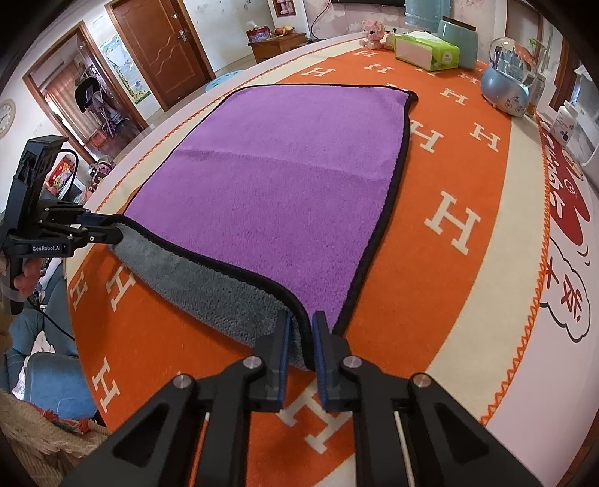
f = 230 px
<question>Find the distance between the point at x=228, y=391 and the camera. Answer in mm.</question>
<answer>61</answer>
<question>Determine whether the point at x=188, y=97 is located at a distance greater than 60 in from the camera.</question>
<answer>yes</answer>
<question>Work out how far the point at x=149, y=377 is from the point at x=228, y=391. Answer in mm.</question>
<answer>148</answer>
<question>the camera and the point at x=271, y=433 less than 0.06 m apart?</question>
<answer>no</answer>
